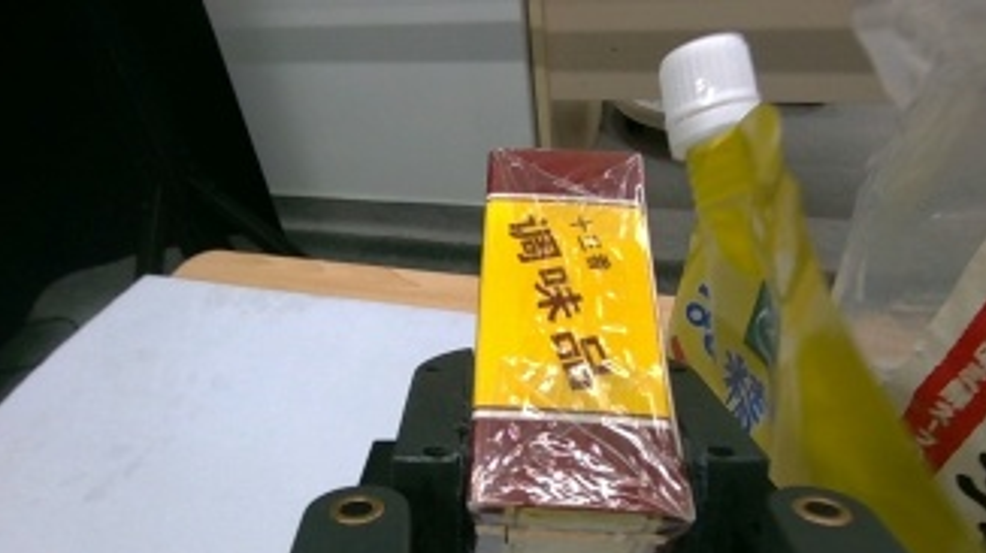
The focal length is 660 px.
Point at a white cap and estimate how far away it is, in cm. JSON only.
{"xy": [703, 74], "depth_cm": 13.7}
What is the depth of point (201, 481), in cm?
35.0
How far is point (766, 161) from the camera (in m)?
0.125
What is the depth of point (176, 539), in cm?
32.6
